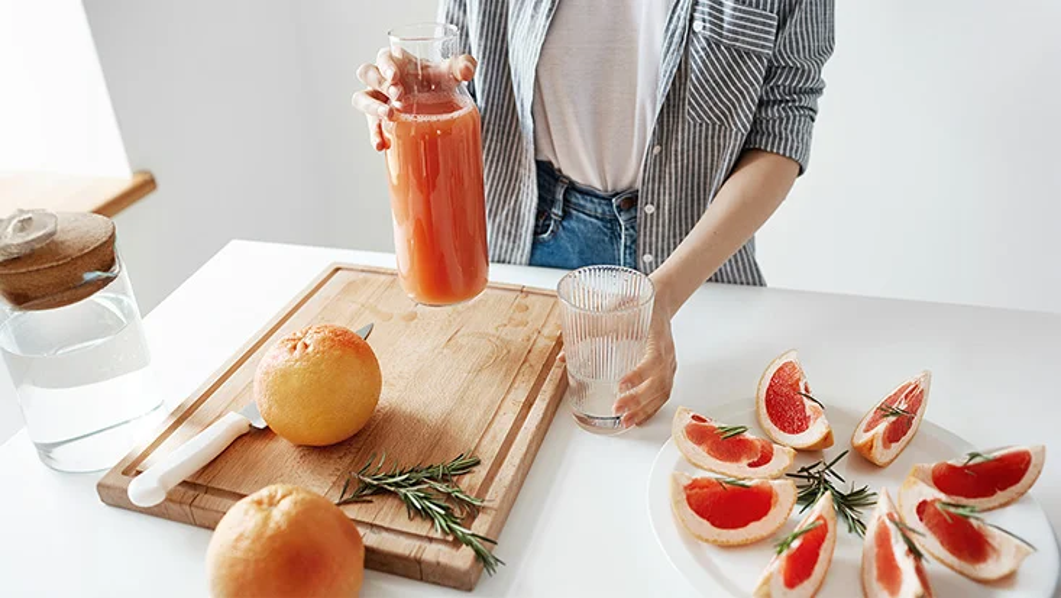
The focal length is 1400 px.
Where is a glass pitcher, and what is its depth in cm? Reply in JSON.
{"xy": [436, 171], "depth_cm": 119.1}
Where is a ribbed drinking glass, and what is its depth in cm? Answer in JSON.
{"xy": [602, 338], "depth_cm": 114.2}
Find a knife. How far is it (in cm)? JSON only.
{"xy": [200, 452], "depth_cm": 108.9}
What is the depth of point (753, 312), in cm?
132.8
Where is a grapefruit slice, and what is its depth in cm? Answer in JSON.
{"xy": [985, 477], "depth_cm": 103.6}
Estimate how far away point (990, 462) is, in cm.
103.7
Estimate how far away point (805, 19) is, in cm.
133.8
